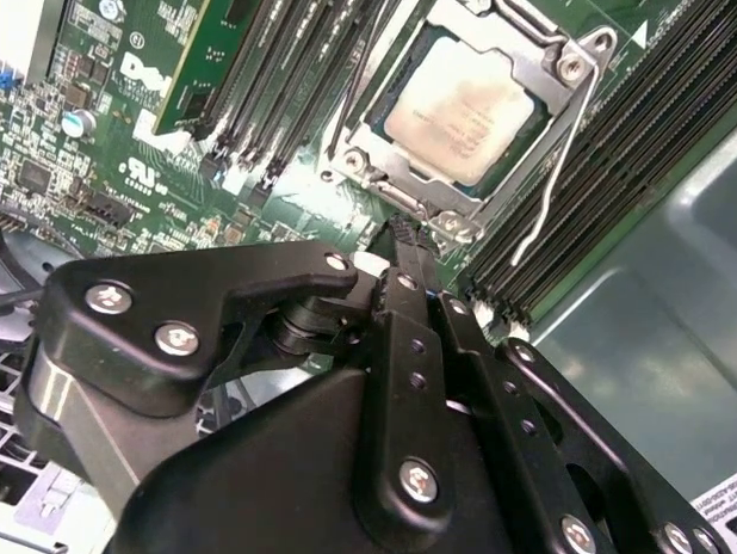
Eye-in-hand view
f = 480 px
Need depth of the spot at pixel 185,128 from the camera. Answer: 16.5 centimeters
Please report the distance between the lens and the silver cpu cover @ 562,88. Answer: 16.4 centimeters
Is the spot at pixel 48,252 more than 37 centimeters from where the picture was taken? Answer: No
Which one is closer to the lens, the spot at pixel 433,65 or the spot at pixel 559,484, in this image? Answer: The spot at pixel 559,484
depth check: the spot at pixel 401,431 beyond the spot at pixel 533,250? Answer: No
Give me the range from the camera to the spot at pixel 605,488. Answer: 9.3 centimeters
